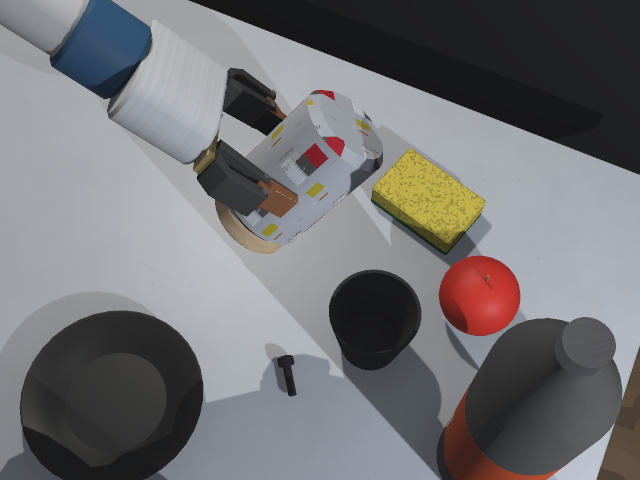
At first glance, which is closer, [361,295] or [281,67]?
[361,295]

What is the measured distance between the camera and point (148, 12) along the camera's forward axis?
38.29 inches

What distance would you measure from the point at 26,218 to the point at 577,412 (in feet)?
1.899

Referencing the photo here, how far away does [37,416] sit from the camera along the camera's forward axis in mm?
754

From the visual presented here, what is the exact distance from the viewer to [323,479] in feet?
2.455

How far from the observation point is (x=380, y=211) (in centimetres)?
86.4

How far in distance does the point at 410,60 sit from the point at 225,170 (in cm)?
64.7

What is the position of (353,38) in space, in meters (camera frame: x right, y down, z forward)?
(0.045, -0.272, 1.160)

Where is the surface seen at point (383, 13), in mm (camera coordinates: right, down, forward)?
(81, -288, 1091)

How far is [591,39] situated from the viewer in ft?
3.188

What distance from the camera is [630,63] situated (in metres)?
0.976

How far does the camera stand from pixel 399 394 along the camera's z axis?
2.566ft

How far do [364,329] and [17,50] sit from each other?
497mm

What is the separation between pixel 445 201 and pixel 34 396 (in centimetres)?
42.2

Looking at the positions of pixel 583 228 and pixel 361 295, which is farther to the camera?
pixel 583 228

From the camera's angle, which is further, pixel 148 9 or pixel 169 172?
pixel 148 9

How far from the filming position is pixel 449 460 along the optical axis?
0.700m

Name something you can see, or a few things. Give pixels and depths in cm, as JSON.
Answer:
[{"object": "jar", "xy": [309, 168], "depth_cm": 58.9}, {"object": "cup", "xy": [374, 317], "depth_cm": 81.0}]
